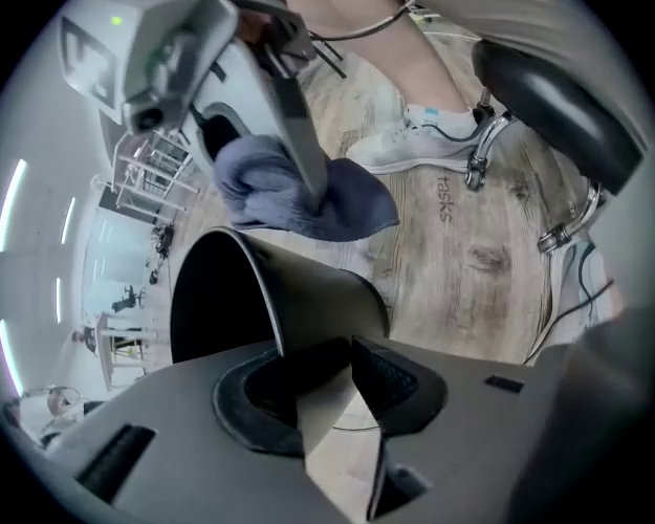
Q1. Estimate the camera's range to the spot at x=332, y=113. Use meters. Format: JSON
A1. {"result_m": 0.456}

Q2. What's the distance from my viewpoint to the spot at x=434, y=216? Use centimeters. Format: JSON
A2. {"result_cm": 25.6}

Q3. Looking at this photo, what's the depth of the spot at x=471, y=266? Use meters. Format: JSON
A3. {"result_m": 0.212}

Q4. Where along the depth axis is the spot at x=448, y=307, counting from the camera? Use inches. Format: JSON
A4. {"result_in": 8.7}

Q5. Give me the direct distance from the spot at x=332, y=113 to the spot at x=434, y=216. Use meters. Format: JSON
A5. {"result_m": 0.538}

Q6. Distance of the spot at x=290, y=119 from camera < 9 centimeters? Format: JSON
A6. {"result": true}

